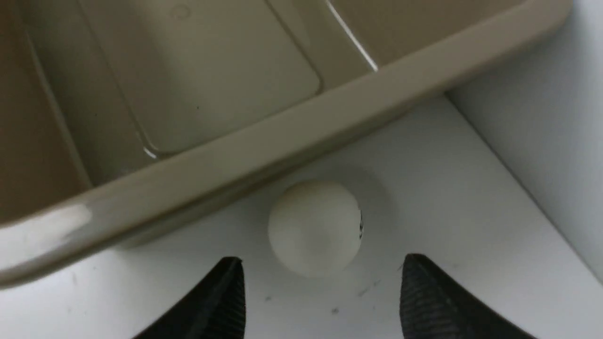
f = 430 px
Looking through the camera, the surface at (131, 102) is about 8.9 in away.
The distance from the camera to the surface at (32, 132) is 7.3 in.
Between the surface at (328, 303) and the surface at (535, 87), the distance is 5.5 in.
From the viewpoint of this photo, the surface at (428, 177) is 8.9 in away.
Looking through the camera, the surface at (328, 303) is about 7.5 in away.
